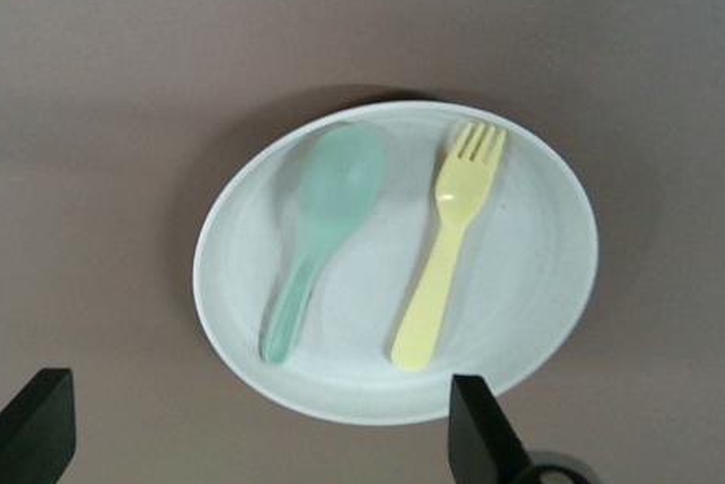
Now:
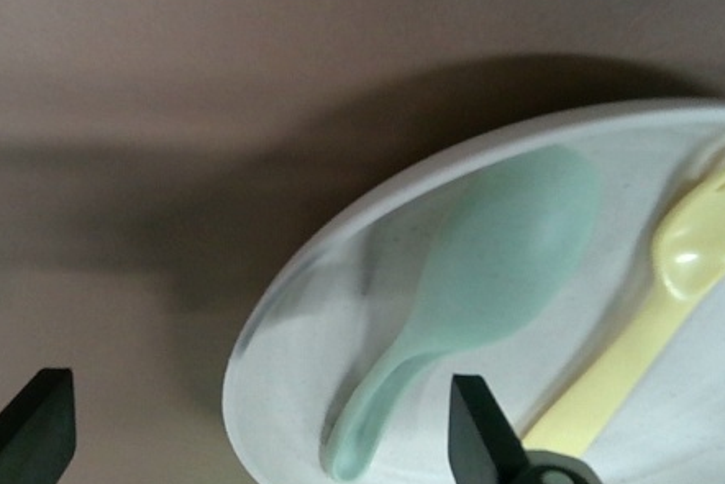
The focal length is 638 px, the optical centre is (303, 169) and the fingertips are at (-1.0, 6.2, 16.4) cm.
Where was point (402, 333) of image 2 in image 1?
[298, 246]
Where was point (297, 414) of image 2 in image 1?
[243, 311]
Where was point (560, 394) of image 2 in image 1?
[410, 303]
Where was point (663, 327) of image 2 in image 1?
[449, 246]
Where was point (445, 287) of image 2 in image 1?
[314, 208]
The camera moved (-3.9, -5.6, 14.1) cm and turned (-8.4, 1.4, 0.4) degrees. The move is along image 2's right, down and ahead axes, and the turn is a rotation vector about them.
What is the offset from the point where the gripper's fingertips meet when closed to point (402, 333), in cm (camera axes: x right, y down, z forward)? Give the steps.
Match in image 1: (298, 246)
Lens distortion: small
Corrected for the turn = (298, 246) rotated by (8.4, -1.4, -0.4) degrees = (283, 152)
Shift in y = 152 − 333 = -181 px
Pixels from centre = 152 − 169 = -17 px
Depth = (focal length × move down − pixels from centre × move ahead) ÷ shift = (638 × (-5.6) − (-17) × 14.1) ÷ (-181) = (-3572.8 − (-239.7)) ÷ (-181) = -3333.1 ÷ (-181) = 18.4 cm
Right of the camera = (x − centre x) × depth ÷ focal length = (402 − 303) × 18.4 ÷ 638 = 2.9 cm
Down from the camera = (y − centre y) × depth ÷ focal length = (333 − 169) × 18.4 ÷ 638 = 4.7 cm
From the fingertips = (right, down, depth) − fingertips = (2.9, 4.7, 18.4) − (-1.0, 6.2, 16.4) = (3.9, -1.5, 2.0) cm
Between the fingers? no
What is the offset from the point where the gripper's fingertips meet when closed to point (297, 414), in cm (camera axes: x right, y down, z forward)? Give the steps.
Match in image 1: (243, 311)
Lens distortion: small
Corrected for the turn = (243, 311) rotated by (8.4, -1.4, -0.4) degrees = (229, 216)
Shift in y = 216 − 414 = -198 px
Pixels from centre = 216 − 169 = 47 px
Depth = (focal length × move down − pixels from centre × move ahead) ÷ shift = (638 × (-5.6) − 47 × 14.1) ÷ (-198) = (-3572.8 − 662.7) ÷ (-198) = -4235.5 ÷ (-198) = 21.4 cm
Right of the camera = (x − centre x) × depth ÷ focal length = (297 − 303) × 21.4 ÷ 638 = -0.2 cm
Down from the camera = (y − centre y) × depth ÷ focal length = (414 − 169) × 21.4 ÷ 638 = 8.2 cm
From the fingertips = (right, down, depth) − fingertips = (-0.2, 8.2, 21.4) − (-1.0, 6.2, 16.4) = (0.8, 2.0, 5.0) cm
Between the fingers? no
